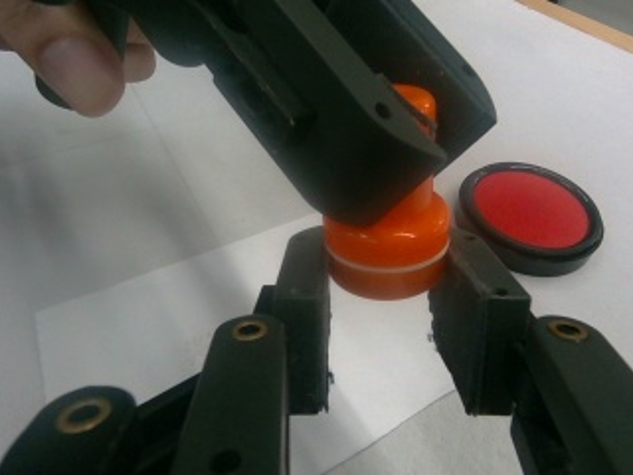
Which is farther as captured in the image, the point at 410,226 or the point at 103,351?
the point at 103,351

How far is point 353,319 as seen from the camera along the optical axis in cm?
17.4

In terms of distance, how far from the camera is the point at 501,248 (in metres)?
0.186

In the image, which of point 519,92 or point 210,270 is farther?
point 519,92

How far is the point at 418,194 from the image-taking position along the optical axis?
0.260 feet

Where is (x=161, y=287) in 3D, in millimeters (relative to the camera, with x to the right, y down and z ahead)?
(-65, 21, 184)

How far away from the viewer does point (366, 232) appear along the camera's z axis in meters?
0.080

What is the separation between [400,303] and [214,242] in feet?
0.292

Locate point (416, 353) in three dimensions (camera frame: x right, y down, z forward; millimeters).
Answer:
(39, 45, 164)

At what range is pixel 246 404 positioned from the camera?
0.176ft

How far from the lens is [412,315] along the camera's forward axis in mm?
175

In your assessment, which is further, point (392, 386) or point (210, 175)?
point (210, 175)

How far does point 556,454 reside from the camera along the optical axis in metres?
0.060

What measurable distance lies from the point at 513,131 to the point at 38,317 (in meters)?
0.272

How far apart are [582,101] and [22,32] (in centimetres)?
32.5

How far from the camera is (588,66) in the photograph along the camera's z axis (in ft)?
1.097

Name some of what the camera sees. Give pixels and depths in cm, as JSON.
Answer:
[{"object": "glossy orange stamp", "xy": [386, 254], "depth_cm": 7.9}]

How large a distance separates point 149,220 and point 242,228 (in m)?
0.045
